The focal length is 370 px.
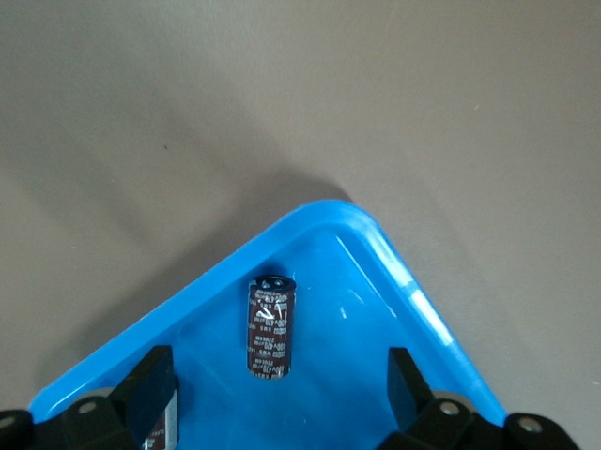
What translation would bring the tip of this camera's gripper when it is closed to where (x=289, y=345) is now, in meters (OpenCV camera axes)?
(0.002, 0.012, 0.066)

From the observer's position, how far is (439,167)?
23.4 centimetres

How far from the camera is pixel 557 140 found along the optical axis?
232mm

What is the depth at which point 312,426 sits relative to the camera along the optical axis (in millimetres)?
273

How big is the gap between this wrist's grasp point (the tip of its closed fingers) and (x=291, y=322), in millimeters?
64

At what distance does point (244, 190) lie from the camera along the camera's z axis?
23.1 cm

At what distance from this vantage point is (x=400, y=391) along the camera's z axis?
5.08 inches

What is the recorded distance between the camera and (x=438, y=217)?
242mm

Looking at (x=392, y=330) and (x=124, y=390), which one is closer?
(x=124, y=390)

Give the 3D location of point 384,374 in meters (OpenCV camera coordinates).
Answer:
(0.059, 0.107, 0.266)

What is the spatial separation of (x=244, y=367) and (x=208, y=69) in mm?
198

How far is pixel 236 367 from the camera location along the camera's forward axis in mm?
259

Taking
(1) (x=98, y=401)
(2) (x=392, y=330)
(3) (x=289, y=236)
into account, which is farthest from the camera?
(2) (x=392, y=330)

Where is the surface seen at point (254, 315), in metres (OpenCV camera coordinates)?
(-0.030, 0.053, 0.222)

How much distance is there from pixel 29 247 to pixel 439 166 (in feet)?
0.885

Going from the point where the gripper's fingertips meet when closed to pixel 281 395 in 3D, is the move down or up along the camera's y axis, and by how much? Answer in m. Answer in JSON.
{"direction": "down", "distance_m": 0.060}

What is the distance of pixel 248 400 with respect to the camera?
0.871ft

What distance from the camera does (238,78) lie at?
0.215 metres

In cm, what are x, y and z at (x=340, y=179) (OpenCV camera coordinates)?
(2.4, -3.2, 23.3)

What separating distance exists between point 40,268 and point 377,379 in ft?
0.800

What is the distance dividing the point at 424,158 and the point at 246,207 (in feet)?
0.388

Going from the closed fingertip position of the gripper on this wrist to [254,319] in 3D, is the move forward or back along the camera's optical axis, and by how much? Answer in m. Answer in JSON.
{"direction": "forward", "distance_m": 0.058}

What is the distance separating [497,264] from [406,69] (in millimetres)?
145

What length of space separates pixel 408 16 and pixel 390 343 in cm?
21.2

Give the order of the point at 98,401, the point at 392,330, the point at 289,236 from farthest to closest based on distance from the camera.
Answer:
the point at 392,330 → the point at 289,236 → the point at 98,401

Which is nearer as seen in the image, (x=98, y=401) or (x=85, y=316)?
(x=98, y=401)
